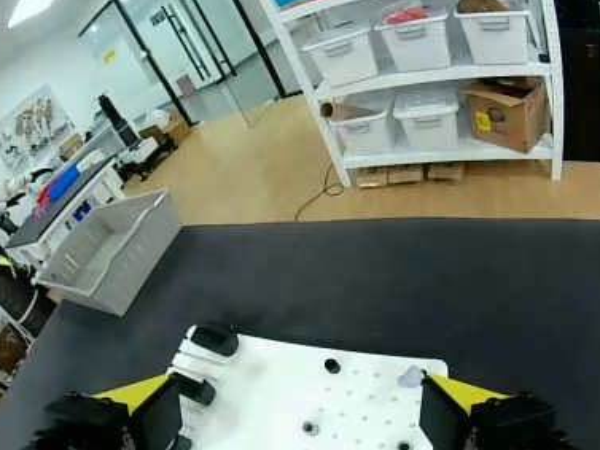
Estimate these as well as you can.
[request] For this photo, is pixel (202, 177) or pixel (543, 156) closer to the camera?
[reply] pixel (543, 156)
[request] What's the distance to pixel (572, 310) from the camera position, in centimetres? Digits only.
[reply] 21.9
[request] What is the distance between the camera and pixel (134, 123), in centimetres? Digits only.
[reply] 406.1
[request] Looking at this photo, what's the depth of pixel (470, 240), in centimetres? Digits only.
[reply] 32.8
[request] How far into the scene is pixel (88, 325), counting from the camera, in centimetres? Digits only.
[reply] 51.1
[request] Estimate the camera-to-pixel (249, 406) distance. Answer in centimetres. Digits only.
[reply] 27.9
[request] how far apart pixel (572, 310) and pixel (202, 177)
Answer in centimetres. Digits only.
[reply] 287.2
